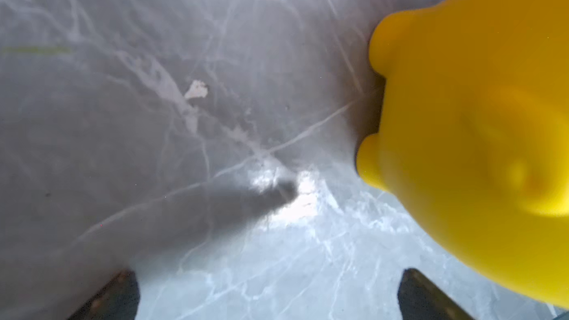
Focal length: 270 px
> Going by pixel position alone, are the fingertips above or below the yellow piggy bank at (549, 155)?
The fingertips appear below the yellow piggy bank at (549, 155) in the photo.
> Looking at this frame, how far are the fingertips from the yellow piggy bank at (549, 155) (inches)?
Distance from the fingertips to the yellow piggy bank: 3.3 in.
